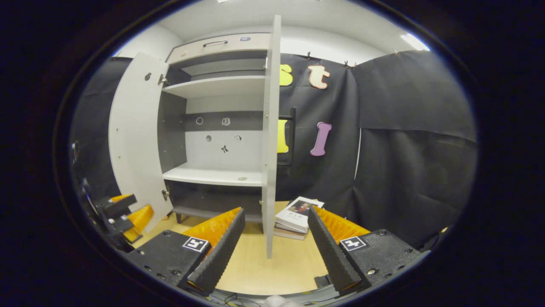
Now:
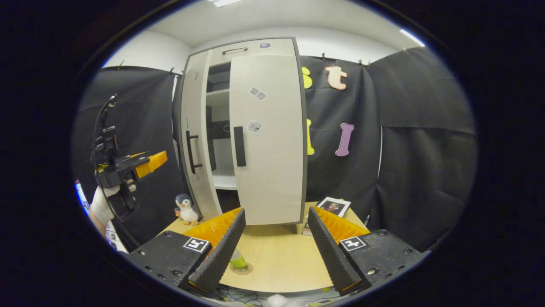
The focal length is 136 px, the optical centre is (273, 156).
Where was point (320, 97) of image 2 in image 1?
[299, 94]
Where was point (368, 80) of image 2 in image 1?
[351, 81]
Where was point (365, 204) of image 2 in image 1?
[342, 205]
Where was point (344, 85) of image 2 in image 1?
[325, 84]
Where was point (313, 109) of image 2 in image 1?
[290, 107]
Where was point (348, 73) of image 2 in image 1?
[331, 73]
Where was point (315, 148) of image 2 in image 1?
[289, 146]
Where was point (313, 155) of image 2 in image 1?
[286, 153]
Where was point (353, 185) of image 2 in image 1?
[328, 186]
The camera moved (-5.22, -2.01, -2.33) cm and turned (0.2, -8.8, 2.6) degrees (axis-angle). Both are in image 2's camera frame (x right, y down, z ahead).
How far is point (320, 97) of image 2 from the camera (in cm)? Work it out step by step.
Match in image 1: (299, 94)
Lens distortion: too large to triangulate
Estimated depth ≈ 92.2 cm
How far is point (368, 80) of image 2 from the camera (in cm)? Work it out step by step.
Match in image 1: (351, 81)
Lens distortion: too large to triangulate
Estimated depth ≈ 78.7 cm
